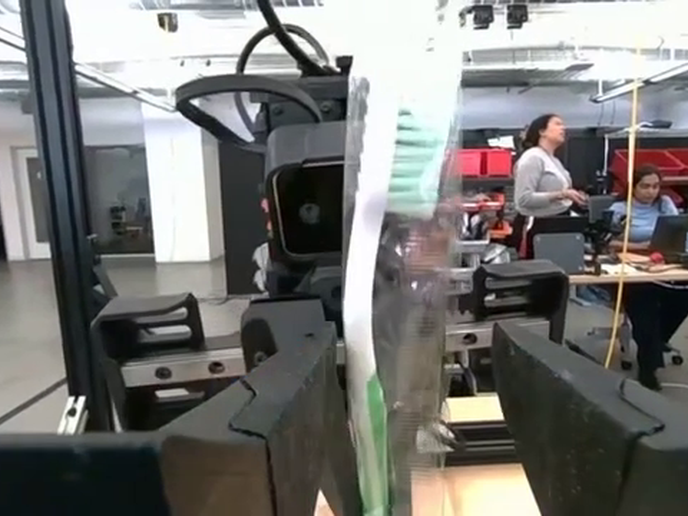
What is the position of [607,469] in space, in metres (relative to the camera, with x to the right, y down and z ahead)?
(0.036, 0.029, 0.061)

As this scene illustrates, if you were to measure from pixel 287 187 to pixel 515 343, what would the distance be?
118mm

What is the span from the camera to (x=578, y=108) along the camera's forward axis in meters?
4.761

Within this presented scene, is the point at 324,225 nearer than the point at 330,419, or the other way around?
the point at 330,419

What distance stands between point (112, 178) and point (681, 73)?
19.888 feet

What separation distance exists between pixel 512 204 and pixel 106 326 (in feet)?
7.218

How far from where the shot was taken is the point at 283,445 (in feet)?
0.207

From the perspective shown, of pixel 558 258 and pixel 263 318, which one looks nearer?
pixel 263 318

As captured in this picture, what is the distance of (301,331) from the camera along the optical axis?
0.163 metres

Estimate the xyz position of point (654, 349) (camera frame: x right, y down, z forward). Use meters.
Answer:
(1.835, 0.539, 2.622)

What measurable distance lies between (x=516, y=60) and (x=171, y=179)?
3.856m

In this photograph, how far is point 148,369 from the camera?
180 mm

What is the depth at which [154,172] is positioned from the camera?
5149mm

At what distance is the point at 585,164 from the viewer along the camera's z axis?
4.437m

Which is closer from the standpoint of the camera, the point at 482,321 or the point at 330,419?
the point at 330,419

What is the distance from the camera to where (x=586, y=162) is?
4.436 meters

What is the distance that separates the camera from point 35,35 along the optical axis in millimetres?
499
